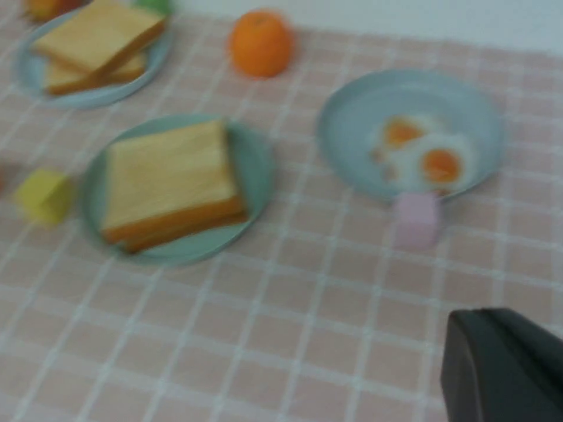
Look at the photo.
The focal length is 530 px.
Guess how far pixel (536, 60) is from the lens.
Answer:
62.3 cm
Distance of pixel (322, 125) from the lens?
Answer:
56.0 cm
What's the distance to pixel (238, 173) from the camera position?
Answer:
53.4 cm
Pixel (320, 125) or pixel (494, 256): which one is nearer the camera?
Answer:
pixel (494, 256)
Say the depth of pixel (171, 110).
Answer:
60.6 cm
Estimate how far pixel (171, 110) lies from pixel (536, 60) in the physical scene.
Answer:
42.3 cm
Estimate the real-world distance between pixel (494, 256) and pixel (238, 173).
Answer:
25.0 cm
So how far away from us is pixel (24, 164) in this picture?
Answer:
56.2 cm
